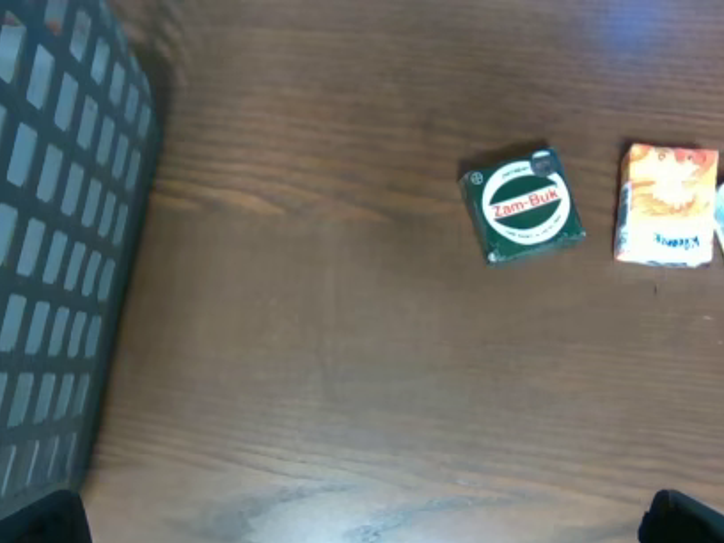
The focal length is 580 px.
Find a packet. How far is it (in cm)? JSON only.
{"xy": [664, 233], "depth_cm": 36.2}
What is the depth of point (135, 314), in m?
0.405
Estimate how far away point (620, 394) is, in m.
0.378
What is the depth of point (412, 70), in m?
0.415
